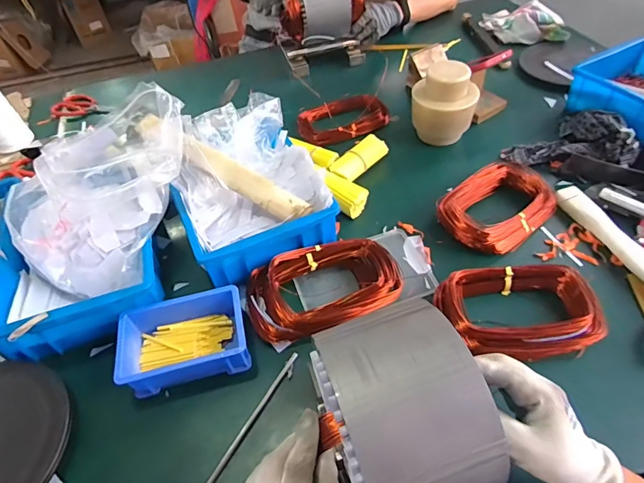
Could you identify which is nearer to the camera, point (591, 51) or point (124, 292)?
point (124, 292)

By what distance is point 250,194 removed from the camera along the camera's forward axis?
0.588 metres

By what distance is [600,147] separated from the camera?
2.295ft

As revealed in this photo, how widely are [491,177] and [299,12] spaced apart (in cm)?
56.4

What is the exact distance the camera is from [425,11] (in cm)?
111.8

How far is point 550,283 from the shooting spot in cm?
54.4

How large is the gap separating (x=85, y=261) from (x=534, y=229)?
0.632 m

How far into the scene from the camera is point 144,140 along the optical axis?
0.662 metres

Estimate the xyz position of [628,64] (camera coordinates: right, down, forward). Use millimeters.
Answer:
(620, -358, 837)

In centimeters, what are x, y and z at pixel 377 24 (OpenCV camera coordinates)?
(13.3, -52.1, 99.6)

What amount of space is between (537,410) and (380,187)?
449 mm

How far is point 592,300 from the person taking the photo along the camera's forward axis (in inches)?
20.42

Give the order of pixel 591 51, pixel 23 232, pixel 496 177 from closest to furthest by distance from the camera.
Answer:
pixel 23 232 → pixel 496 177 → pixel 591 51

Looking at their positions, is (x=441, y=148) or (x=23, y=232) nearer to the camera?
(x=23, y=232)

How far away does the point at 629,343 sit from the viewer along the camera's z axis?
1.645 ft

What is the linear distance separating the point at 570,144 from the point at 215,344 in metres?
0.653

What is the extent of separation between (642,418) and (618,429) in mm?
29

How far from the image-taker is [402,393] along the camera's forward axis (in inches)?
11.30

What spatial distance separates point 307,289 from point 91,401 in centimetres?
29.2

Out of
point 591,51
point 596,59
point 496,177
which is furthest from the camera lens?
point 591,51

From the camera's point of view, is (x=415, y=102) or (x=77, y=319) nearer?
(x=77, y=319)

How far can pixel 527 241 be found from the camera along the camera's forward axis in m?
0.621

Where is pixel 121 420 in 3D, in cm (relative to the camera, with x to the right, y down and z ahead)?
(-23.5, 20.9, 48.6)
